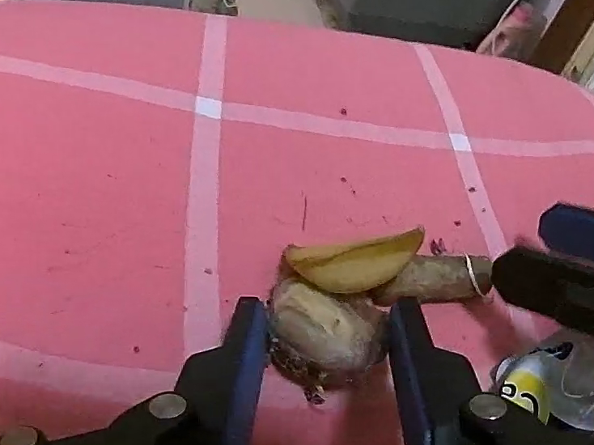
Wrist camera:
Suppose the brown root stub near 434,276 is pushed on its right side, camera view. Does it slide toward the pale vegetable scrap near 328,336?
yes
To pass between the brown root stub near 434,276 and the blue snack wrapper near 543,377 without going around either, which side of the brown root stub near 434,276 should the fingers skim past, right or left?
right
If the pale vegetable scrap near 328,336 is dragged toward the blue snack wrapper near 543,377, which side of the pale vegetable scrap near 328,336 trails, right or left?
left
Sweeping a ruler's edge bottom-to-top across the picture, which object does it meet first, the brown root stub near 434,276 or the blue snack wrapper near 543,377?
the blue snack wrapper
